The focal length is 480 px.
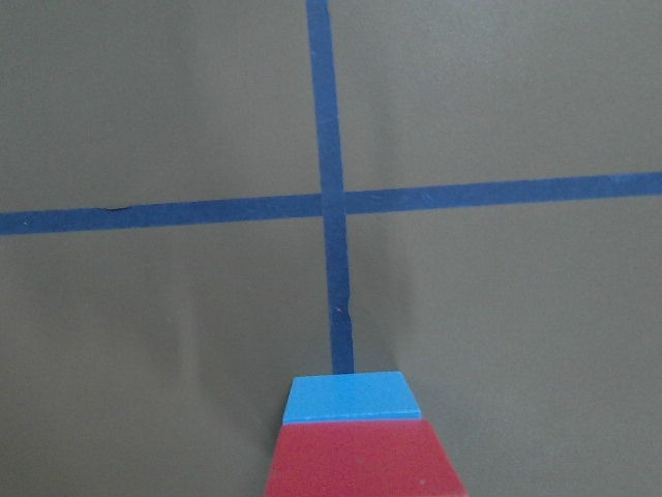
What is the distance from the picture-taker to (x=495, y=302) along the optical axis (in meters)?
0.216

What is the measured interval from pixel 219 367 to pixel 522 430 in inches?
5.56

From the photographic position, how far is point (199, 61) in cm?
21.3

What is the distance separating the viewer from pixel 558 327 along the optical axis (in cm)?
21.6

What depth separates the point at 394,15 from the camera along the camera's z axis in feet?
0.691

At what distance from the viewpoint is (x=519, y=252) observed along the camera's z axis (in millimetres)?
215

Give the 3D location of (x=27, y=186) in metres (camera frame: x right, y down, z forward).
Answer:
(-0.137, -0.029, 0.216)

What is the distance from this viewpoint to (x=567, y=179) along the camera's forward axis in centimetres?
21.3

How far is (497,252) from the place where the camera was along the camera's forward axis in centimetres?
21.5

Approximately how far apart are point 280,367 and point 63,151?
0.452 ft

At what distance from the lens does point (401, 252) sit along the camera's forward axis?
0.707 ft

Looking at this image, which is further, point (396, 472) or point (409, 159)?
point (409, 159)

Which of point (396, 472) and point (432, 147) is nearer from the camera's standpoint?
point (396, 472)

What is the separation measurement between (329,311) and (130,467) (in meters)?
0.117

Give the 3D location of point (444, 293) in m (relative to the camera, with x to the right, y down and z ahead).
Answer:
(0.051, 0.019, 0.216)

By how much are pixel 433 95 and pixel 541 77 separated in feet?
0.157

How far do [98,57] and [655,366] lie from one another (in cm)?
28.6

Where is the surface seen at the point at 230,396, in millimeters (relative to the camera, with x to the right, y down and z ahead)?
(-46, 66, 219)

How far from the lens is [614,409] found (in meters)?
0.218

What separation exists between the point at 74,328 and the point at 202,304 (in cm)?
5.9
